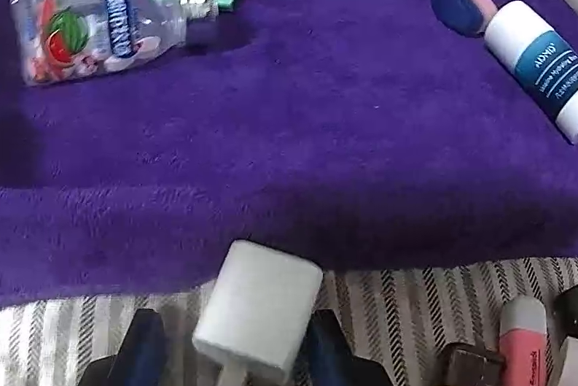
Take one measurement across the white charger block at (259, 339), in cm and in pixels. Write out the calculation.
True size ≈ 2.5 cm
Opposite edges: (198, 319), (299, 352)
Apparent size = √((299 - 198)² + (352 - 319)²) = 106 px
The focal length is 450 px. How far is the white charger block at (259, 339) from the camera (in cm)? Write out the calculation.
Depth = focal length · true size / apparent size = 450 · 2.5 / 106 = 10.6 cm
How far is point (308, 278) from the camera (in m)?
0.109
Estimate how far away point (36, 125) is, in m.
0.159
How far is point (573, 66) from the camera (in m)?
0.164
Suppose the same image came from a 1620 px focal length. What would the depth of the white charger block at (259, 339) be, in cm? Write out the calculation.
Depth = focal length · true size / apparent size = 1620 · 2.5 / 106 = 38.2 cm
